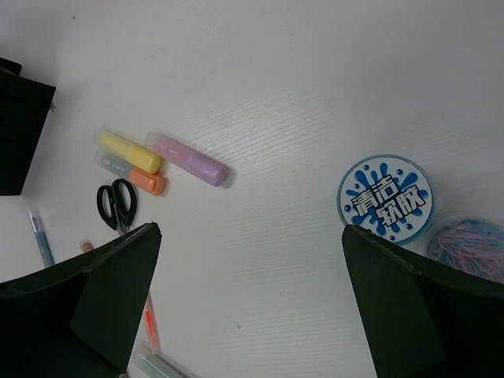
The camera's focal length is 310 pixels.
Input: Hey, could you tell me where the black-handled scissors sits relative to the gripper camera? Give me x, y, z in inches, with the axes defined as x forward, y left, z up.
Output: 15.5, 6.4, -1.5
